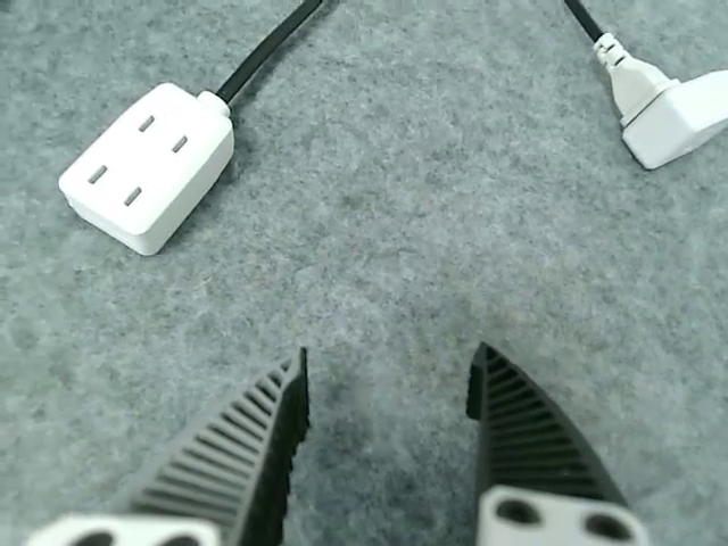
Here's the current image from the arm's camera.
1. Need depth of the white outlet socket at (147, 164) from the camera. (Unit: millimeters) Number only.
139
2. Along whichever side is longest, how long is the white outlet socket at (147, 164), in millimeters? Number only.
51
